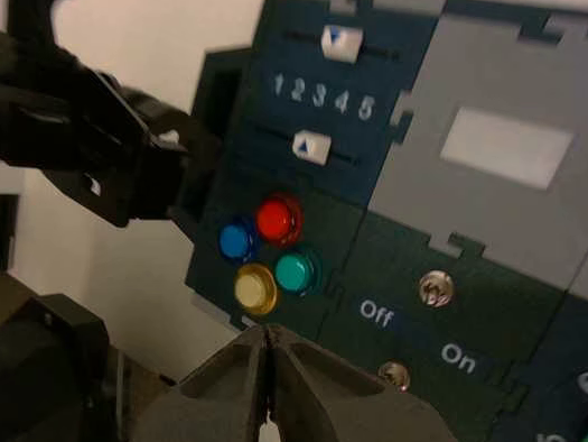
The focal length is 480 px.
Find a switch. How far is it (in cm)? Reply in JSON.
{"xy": [342, 39], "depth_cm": 26.1}
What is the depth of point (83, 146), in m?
0.237
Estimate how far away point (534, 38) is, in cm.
21.2
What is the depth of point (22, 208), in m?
0.644
